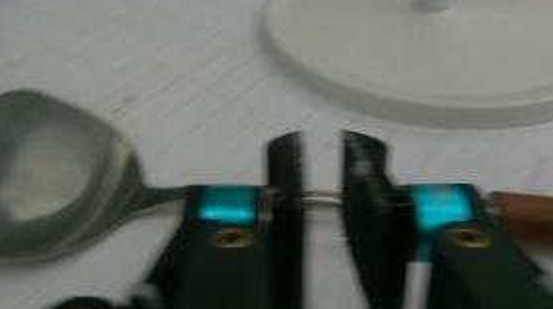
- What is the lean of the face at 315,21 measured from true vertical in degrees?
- around 89 deg
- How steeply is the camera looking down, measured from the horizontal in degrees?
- around 43 deg
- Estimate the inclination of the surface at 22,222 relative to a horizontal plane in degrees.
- around 31 deg
